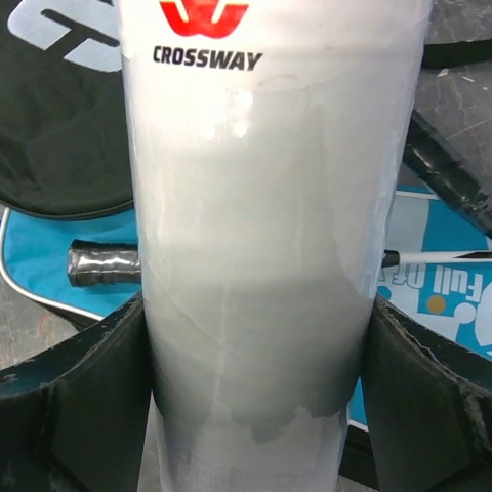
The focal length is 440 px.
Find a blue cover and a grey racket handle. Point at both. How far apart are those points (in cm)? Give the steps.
Blue cover: at (484, 302), depth ≈ 27.8 cm
Grey racket handle: at (104, 263), depth ≈ 26.7 cm
Difference in the image plane ≈ 23.7 cm
Depth difference = 27.8 − 26.7 = 1.1 cm
Total distance = √(difference in the image plane² + depth difference²) = √(23.7² + 1.1²) = 23.7 cm
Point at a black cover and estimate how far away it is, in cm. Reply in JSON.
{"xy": [4, 71], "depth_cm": 26.5}
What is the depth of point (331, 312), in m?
0.098
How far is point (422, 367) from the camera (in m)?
0.084
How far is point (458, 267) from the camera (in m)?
0.279
